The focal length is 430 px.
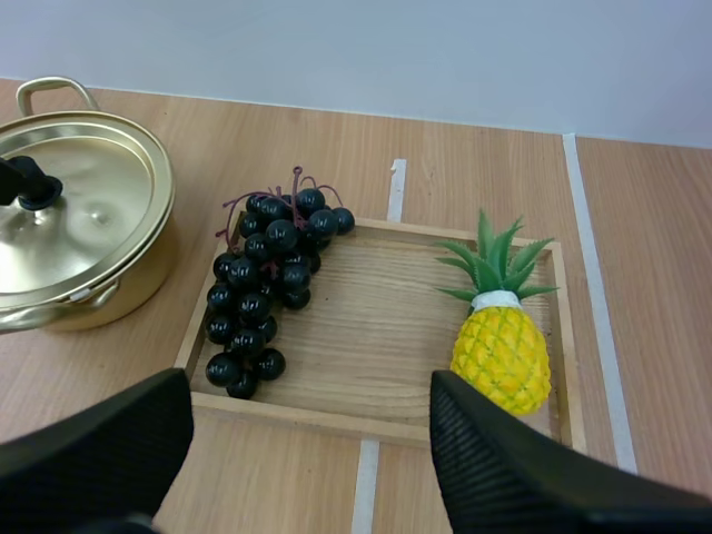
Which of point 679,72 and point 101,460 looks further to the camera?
point 679,72

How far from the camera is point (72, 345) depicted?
1.014 feet

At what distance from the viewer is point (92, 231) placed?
0.894 feet

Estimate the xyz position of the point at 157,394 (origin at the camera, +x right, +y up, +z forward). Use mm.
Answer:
(-47, -28, 99)

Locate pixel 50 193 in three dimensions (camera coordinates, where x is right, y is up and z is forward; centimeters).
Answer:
(-20.1, 5.1, 27.7)

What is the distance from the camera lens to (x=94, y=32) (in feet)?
1.306

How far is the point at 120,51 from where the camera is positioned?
1.353ft

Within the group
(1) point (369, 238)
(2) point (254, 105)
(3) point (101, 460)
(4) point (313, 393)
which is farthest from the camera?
(2) point (254, 105)

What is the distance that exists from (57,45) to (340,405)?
438mm

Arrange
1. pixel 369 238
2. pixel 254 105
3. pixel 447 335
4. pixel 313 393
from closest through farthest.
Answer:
pixel 313 393 → pixel 447 335 → pixel 369 238 → pixel 254 105

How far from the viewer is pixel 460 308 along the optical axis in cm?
31.9

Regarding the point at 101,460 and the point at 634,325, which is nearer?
the point at 101,460

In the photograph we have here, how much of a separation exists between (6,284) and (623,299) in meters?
0.423

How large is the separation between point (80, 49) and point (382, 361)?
0.417 m

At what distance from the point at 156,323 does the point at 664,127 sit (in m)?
0.483

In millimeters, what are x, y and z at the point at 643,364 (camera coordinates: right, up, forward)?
(203, -67, 308)

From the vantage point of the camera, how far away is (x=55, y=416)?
285mm

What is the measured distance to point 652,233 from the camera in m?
0.366

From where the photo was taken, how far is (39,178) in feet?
0.874

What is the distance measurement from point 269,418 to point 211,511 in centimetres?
6.3

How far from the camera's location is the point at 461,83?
1.297 ft

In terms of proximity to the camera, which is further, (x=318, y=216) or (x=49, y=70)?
(x=49, y=70)

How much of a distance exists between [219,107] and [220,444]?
0.328 meters
